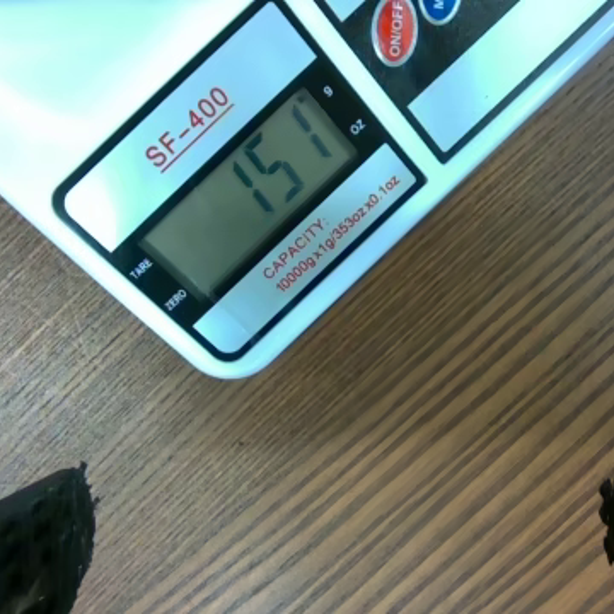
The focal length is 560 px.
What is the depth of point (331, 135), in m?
0.13
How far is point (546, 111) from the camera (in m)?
0.15
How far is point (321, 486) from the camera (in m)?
0.17
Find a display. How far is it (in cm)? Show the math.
Location: (290, 154)
Opposite edges: (172, 274), (328, 118)
Size in pixels = √((328 − 172)² + (274 − 118)²) = 221 px
True size ≈ 5.1 cm
Distance from the camera = focal length × true size ÷ size in pixels = 560 × 5.1 ÷ 221 = 12.9 cm
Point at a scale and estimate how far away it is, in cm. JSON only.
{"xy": [222, 139], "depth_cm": 12.4}
